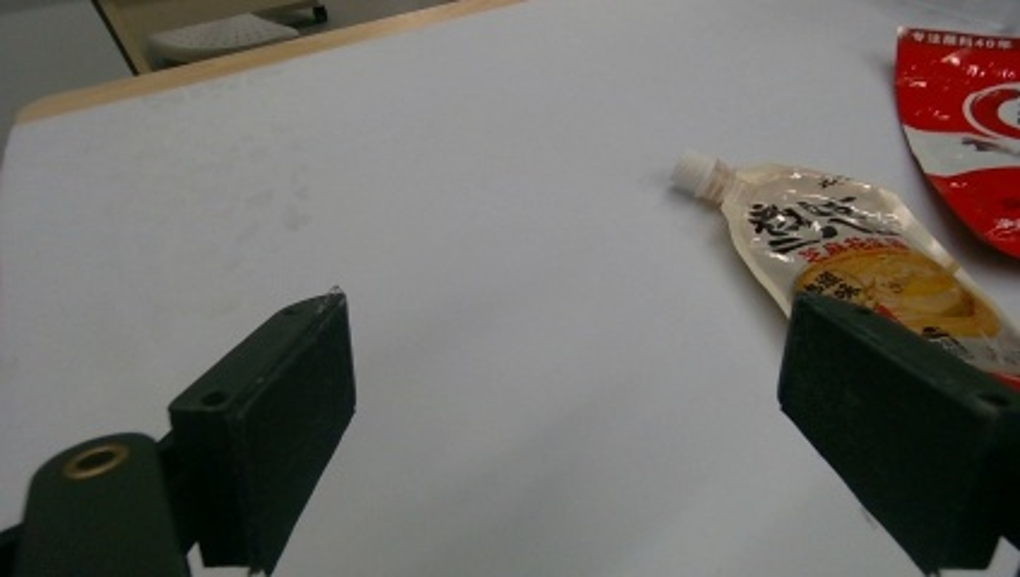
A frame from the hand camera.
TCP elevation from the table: 7.2 cm.
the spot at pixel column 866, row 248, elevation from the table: 1.7 cm.
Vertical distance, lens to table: 16.1 cm.
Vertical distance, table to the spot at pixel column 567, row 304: 0.0 cm.
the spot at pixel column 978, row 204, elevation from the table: 1.5 cm.
